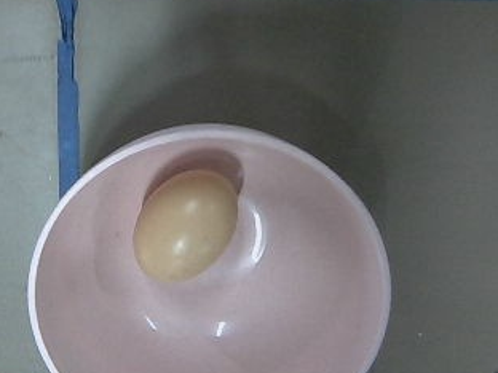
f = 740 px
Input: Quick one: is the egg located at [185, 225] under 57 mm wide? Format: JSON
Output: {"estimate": true}
